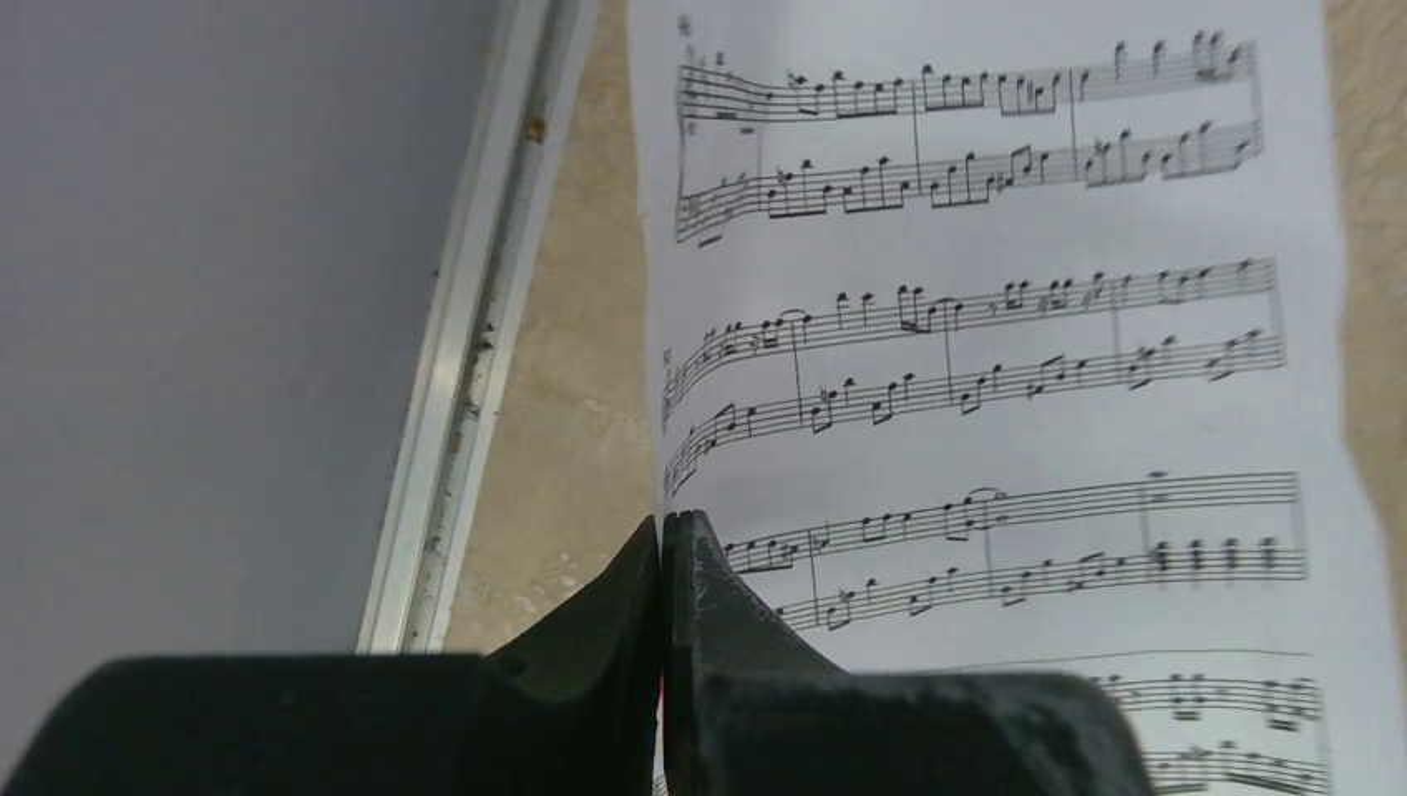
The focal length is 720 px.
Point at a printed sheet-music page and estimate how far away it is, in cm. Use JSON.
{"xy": [989, 203], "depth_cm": 17.5}
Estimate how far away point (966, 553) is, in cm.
18.0
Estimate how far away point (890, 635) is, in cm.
18.2
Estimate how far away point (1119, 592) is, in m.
0.177
